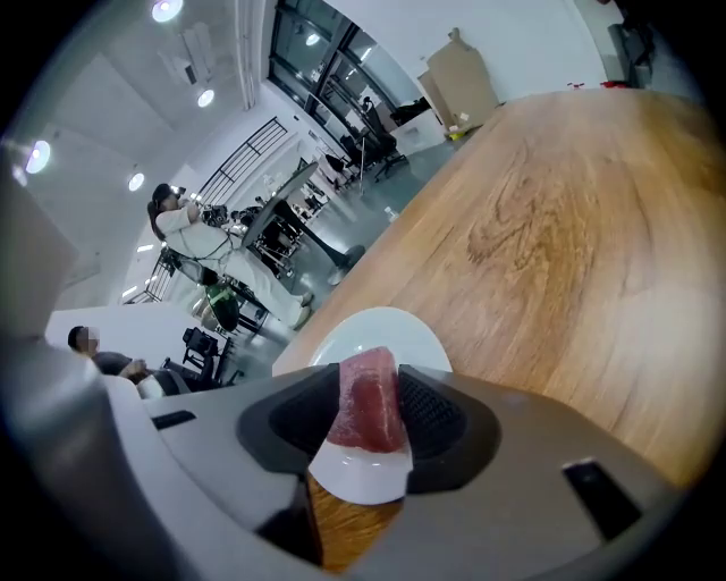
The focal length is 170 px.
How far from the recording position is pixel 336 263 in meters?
1.400

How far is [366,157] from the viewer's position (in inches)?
97.50

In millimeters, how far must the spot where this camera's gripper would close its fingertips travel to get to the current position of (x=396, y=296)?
88

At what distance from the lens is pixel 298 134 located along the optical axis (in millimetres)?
4131

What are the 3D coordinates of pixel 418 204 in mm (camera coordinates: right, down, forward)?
(82, -130, 255)

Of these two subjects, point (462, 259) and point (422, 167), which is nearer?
point (462, 259)

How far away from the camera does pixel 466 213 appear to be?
6.70 inches

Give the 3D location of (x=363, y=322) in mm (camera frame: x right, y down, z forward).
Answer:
(-3, 35, 159)

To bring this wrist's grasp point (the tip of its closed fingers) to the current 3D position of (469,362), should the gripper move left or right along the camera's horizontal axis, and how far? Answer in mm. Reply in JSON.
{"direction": "right", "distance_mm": 72}

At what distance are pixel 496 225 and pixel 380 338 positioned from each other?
0.493ft

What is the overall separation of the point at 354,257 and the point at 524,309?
1317mm

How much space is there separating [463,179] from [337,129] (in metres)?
5.514

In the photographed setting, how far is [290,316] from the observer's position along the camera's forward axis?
1.426 meters

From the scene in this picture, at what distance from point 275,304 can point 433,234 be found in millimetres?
1453

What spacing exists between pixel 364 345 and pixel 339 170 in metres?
5.344

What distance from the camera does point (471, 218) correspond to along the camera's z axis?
162 millimetres

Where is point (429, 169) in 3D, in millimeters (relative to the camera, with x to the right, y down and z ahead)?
(695, -1288, 1635)

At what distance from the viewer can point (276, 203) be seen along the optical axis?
37.05 inches

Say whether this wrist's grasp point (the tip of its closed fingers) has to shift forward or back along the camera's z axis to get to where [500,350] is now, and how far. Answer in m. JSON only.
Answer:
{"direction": "back", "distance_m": 0.022}

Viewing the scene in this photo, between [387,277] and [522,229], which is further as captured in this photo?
[387,277]

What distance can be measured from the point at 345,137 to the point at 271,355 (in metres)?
5.311

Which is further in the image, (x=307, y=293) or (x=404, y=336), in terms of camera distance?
(x=307, y=293)

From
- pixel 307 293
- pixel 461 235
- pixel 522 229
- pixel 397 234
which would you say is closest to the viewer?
pixel 522 229

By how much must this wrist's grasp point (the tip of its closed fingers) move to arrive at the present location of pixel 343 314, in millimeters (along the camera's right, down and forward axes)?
(-23, -16, 112)

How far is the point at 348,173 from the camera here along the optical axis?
4417 millimetres

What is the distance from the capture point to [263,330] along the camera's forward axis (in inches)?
84.93

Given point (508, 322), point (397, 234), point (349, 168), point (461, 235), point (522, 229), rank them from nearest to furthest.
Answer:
point (508, 322) → point (522, 229) → point (461, 235) → point (397, 234) → point (349, 168)
